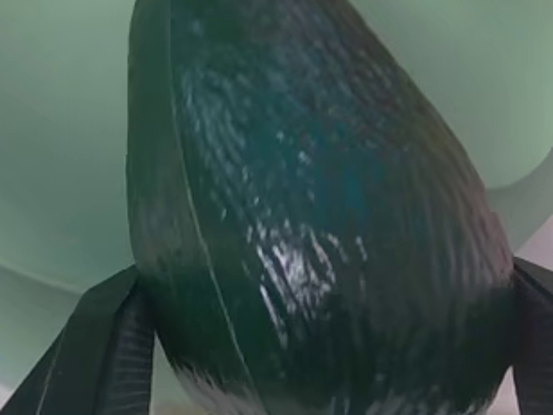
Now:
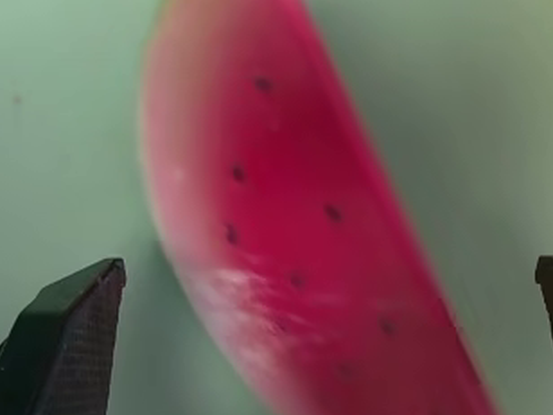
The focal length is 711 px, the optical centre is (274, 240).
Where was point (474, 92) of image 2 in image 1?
out of view
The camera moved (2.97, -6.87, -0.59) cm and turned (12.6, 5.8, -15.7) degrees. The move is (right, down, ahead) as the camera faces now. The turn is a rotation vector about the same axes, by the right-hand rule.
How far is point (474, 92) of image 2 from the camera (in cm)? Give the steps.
In image 1: out of view, so can't triangulate
Estimated depth ≈ 18.1 cm
